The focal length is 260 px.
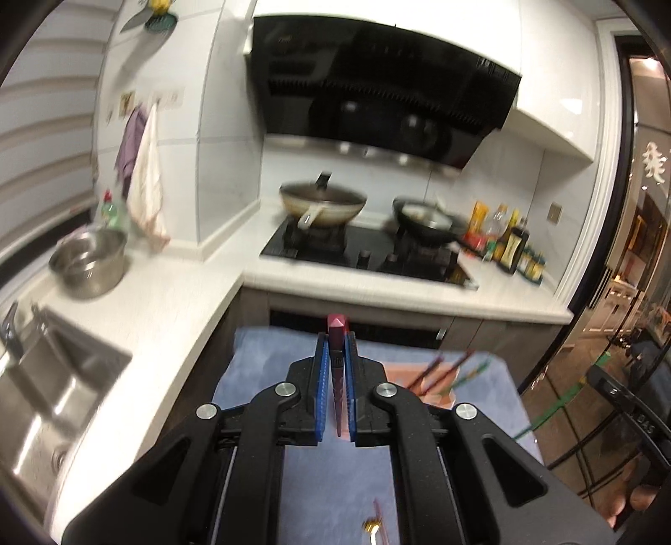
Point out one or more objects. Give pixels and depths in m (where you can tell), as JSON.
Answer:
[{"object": "pink mat", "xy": [399, 373], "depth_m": 0.378}, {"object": "white counter", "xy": [176, 302], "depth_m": 0.526}, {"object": "dark red chopstick", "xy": [336, 331]}, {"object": "blue cloth", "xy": [260, 377], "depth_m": 0.469}, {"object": "gold-tipped utensil", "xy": [372, 526]}, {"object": "black hob", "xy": [365, 252]}]

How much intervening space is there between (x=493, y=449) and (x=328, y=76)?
0.908 meters

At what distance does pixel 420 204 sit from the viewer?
103.2cm

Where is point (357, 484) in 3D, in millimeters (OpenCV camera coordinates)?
(34, 341, 310)

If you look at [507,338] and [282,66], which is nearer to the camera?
[282,66]

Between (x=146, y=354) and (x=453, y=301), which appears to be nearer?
(x=146, y=354)

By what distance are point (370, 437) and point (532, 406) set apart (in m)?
1.891

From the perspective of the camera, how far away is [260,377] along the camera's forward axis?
0.471m

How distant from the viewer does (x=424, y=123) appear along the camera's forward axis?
84.2 cm

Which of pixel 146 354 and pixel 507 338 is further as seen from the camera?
pixel 507 338

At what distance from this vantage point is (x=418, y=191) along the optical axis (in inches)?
44.93

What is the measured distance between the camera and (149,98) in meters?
0.451

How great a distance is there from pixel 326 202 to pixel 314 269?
0.226 metres

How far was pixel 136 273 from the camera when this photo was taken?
583 mm

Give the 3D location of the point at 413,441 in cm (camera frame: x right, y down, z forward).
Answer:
(2.0, 4.4, 5.4)

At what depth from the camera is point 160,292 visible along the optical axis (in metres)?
0.542

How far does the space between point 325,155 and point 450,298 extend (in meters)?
0.804

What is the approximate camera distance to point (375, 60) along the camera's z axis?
1.915 feet
